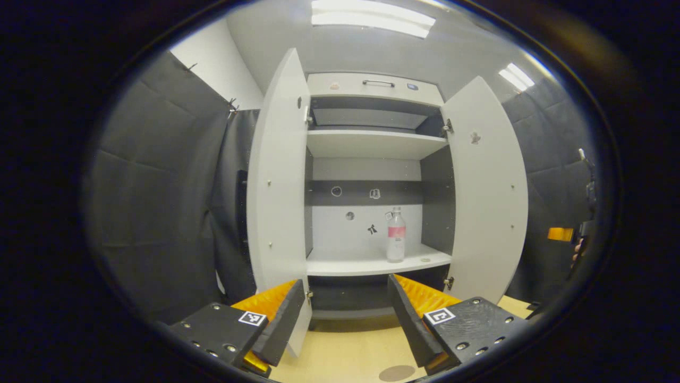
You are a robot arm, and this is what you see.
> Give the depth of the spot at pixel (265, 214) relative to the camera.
From the lens, the spot at pixel (265, 214) is about 21.7 centimeters away.
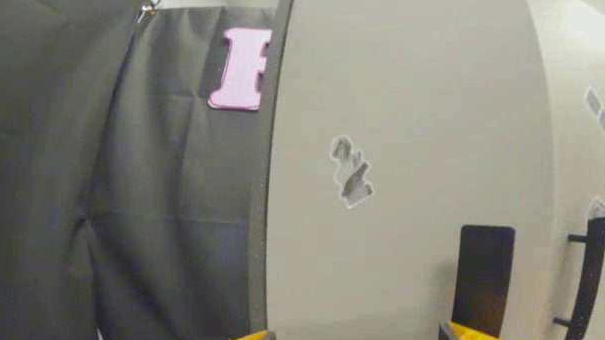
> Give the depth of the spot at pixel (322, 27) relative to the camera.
From the lens, the spot at pixel (322, 27) is about 32.0 centimeters away.
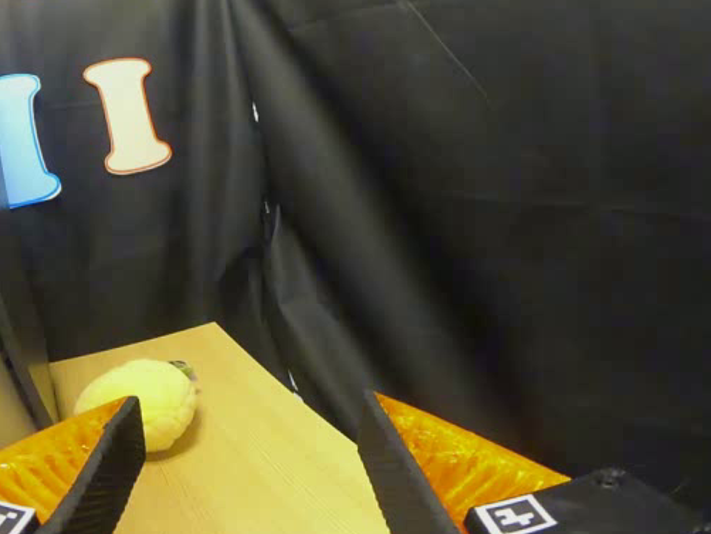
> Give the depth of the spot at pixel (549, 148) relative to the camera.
From the lens, the spot at pixel (549, 148) is about 61.8 centimeters away.
